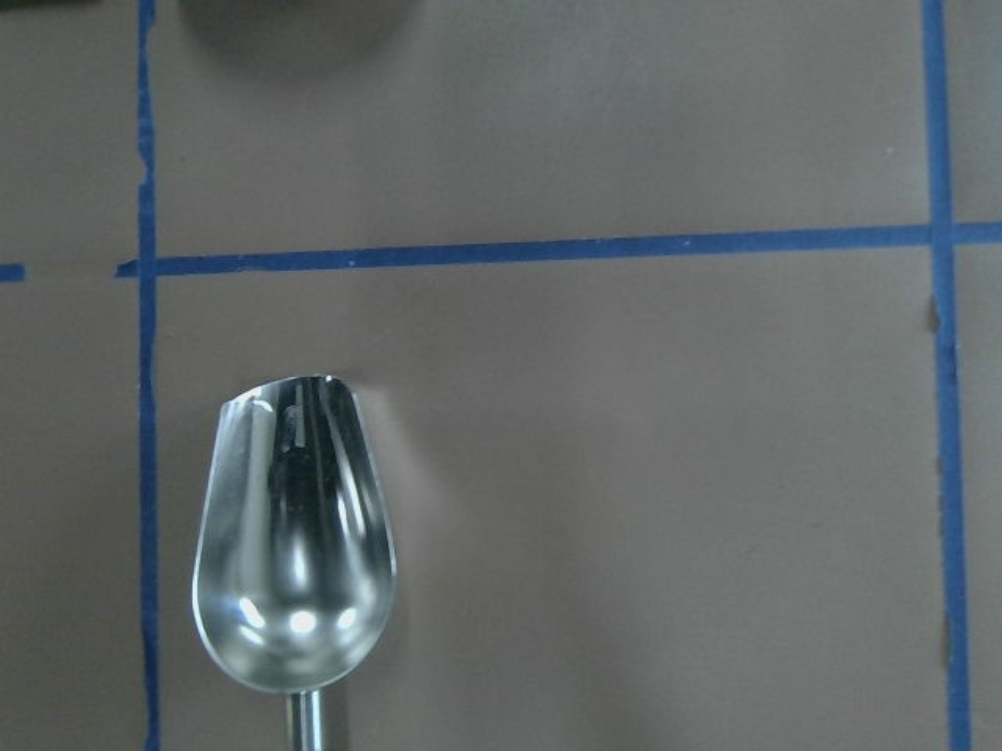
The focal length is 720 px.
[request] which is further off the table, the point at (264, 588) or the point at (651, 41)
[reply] point at (264, 588)
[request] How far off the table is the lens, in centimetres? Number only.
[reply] 36.4
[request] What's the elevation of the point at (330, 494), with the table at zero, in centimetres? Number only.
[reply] 1.7
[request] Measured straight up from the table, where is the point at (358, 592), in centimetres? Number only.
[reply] 1.9
